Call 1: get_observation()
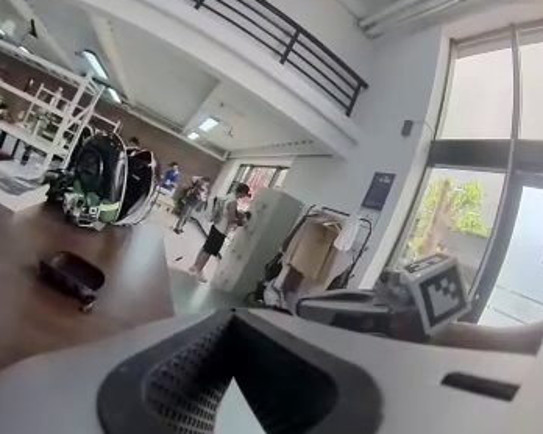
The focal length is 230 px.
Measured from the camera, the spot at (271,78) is 2.57 meters away.
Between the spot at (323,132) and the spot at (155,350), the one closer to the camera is the spot at (155,350).
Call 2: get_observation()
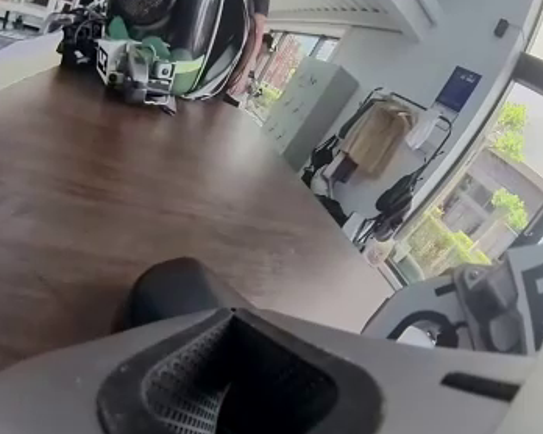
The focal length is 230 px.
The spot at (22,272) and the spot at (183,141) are 0.33 meters apart.
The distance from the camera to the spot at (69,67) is 0.33 meters.
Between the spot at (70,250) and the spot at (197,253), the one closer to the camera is the spot at (70,250).
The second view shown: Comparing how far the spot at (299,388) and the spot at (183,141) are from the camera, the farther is the spot at (183,141).
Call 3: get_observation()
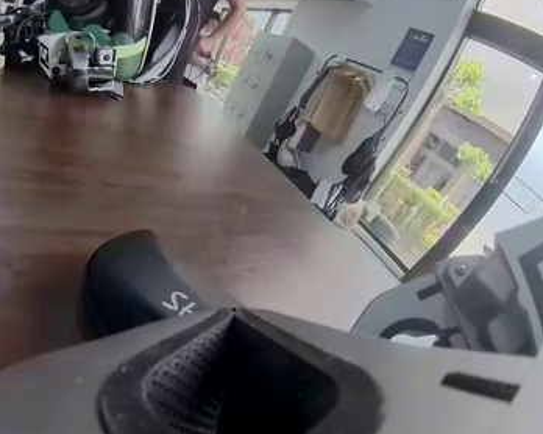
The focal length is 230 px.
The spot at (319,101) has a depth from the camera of 2.23 meters.
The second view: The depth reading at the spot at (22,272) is 0.10 meters.
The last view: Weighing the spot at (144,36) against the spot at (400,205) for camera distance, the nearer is the spot at (144,36).
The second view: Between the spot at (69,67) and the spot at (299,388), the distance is 0.64 meters.
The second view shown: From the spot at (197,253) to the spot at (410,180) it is 2.16 meters.
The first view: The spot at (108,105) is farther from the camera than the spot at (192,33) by 2.43 meters.
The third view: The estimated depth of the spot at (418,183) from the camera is 2.43 meters.
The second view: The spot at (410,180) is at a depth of 1.93 meters.
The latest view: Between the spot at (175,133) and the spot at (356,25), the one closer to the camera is the spot at (175,133).
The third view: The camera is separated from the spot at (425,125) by 2.26 meters.
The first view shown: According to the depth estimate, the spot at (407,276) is 0.26 meters from the camera.
